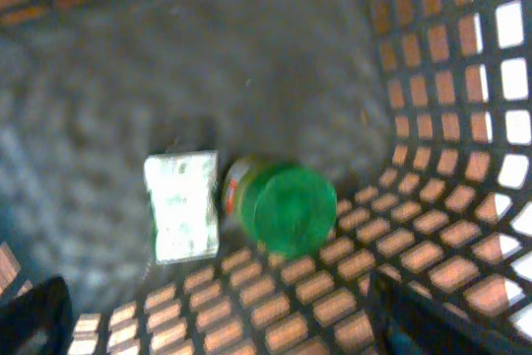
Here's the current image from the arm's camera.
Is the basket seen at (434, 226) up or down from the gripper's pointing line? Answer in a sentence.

It's down in the gripper's frame.

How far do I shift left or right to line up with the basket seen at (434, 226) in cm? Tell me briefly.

Approximately 16.2 centimeters right.

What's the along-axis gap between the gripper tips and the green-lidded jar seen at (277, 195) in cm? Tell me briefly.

12.3 centimeters ahead.

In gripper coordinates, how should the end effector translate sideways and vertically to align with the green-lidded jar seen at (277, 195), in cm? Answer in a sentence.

Shift 4.0 centimeters right and 3.6 centimeters down.

